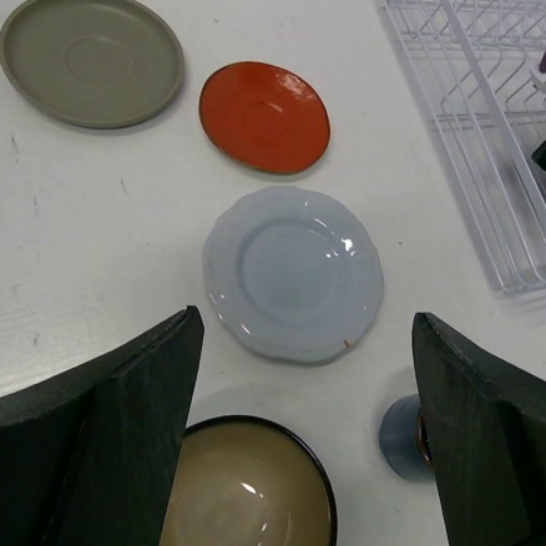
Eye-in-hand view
<question>Imagine someone sliding the pale blue-white plate at <294, 283> over to the dish rack at <530, 233>. Right or left, in the image?</question>
<answer>right</answer>
<question>For grasp planning: is the width of the orange-red plate at <261, 115> more than 15 cm?</question>
<answer>no</answer>
<question>Which way, up or down in the image, would the pale blue-white plate at <294, 283> have to slide to end up at the orange-red plate at <261, 115>?</question>
<answer>up</answer>
<question>right or left: where does the orange-red plate at <261, 115> have to go to get to the dish rack at <530, 233>?</question>
<answer>right</answer>
<question>Does the pale blue-white plate at <294, 283> exceed the width that fits between gripper fingers opened to 30 cm?</question>
<answer>no</answer>
<question>To get to the orange-red plate at <261, 115>, what vertical direction in the photo does the dish rack at <530, 233> need to move in?</question>
<answer>up</answer>
